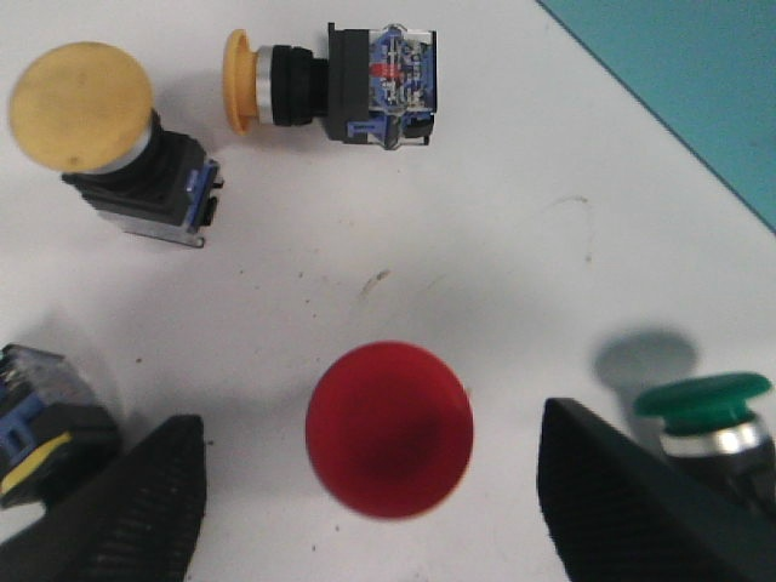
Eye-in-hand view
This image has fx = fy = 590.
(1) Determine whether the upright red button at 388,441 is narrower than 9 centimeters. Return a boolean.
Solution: True
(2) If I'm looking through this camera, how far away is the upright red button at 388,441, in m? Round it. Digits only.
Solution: 0.13
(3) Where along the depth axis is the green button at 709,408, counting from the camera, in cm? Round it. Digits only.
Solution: 17
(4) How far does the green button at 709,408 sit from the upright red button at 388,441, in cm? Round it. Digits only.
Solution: 10
